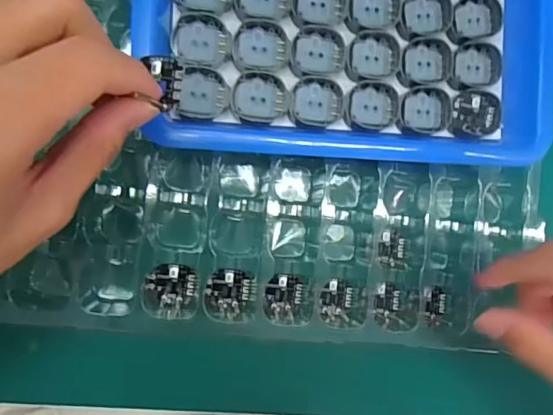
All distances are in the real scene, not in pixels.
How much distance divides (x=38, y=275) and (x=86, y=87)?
0.508 feet

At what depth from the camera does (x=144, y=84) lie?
0.553 feet

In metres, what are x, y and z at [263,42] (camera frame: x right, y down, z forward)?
(-0.007, -0.086, 0.238)

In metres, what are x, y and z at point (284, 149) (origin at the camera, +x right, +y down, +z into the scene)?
(0.004, -0.032, 0.255)

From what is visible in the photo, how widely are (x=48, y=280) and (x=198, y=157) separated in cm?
10.8

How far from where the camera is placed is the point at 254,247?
26.9 centimetres

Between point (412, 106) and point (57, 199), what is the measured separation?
0.605ft

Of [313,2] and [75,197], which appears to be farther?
[313,2]

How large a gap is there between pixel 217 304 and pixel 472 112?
0.592 feet

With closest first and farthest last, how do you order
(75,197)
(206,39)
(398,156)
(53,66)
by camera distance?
(53,66) → (75,197) → (206,39) → (398,156)

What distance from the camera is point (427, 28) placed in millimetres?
252

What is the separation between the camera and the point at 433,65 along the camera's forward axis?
25.3 centimetres

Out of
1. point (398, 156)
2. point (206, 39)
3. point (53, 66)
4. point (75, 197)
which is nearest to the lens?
point (53, 66)

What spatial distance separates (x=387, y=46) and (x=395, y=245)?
4.60 inches

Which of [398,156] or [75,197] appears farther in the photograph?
[398,156]

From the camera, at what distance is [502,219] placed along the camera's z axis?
29.2 centimetres

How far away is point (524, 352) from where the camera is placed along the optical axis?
0.209m

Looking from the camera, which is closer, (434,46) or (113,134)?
(113,134)

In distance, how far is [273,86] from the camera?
23.7cm

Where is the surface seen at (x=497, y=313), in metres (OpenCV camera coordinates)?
(0.110, 0.052, 0.226)

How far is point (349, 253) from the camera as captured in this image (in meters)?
0.280

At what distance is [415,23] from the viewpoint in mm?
251

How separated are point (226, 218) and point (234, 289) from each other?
4.2cm
